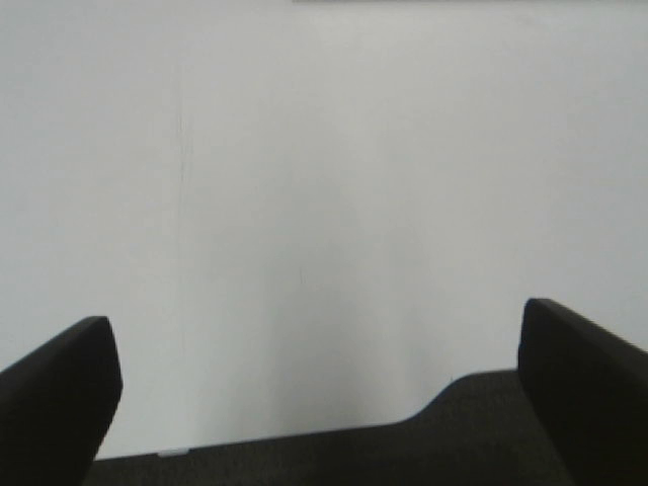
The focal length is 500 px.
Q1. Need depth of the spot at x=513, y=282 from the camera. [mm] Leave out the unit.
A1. 360

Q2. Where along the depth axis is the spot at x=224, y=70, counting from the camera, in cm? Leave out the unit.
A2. 41

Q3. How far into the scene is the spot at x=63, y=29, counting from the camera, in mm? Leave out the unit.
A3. 405

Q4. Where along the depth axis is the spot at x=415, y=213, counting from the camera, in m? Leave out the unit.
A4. 0.37

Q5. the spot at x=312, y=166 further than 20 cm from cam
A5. yes

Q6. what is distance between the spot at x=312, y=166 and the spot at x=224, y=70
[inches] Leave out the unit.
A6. 4

